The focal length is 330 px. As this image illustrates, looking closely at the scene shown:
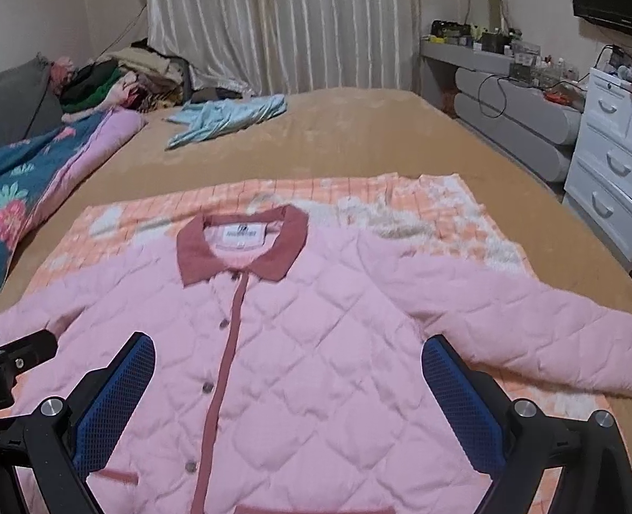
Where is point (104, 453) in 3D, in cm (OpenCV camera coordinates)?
(-5.6, 5.5, 6.4)

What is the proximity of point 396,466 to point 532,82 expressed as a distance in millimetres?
2132

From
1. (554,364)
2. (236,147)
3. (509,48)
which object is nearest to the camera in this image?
(554,364)

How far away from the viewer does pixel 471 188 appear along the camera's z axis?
0.700 metres

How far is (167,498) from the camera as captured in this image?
227 millimetres

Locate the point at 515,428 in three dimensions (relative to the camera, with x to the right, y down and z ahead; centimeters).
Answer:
(5.0, 4.2, 6.2)

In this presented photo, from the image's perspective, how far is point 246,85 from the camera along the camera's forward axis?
2.294 meters

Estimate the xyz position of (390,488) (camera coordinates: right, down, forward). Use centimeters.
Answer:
(7.2, 21.1, 24.1)

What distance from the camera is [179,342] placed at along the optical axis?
395 millimetres

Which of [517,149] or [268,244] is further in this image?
[517,149]

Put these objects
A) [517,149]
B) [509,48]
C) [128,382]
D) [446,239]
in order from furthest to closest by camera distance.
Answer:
[509,48] → [517,149] → [446,239] → [128,382]

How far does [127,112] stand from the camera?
130.2cm

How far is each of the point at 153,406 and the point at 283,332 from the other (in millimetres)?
185

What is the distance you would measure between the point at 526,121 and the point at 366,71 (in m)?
1.558

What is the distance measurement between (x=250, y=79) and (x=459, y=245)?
247.0 centimetres

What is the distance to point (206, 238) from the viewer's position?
582 millimetres

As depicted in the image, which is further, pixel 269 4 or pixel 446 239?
pixel 269 4

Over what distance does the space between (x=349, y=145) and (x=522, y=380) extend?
789 millimetres

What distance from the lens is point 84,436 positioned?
0.057m

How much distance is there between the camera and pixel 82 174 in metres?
0.902

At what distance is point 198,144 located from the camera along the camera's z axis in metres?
1.056

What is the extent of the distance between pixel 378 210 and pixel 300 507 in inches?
20.40
